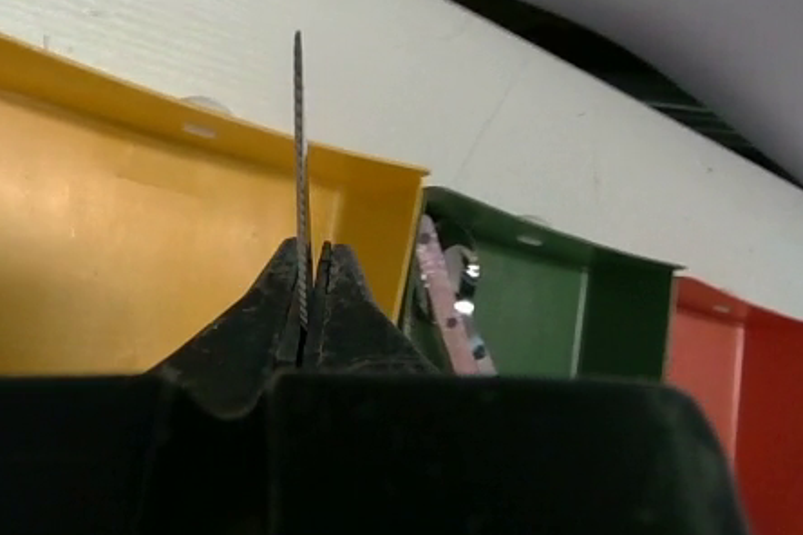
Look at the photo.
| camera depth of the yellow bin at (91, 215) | 285 mm |
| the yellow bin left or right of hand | left |
